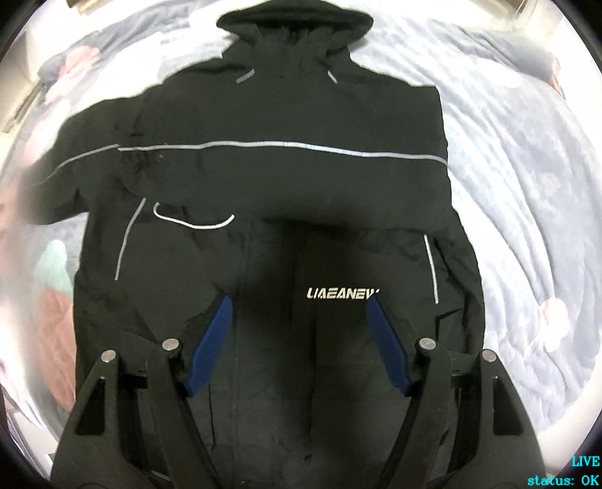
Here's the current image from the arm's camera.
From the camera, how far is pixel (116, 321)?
0.174 m.
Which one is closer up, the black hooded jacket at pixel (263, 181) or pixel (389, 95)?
The black hooded jacket at pixel (263, 181).
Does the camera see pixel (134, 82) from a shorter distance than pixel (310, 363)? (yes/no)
No.
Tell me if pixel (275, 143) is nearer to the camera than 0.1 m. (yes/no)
No.
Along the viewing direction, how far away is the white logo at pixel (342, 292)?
0.194 m.
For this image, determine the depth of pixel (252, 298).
0.189 m.
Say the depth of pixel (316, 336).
0.181 m.
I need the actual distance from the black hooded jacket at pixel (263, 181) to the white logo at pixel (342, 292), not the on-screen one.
0.130 m.
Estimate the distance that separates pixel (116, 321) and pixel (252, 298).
0.153 m.
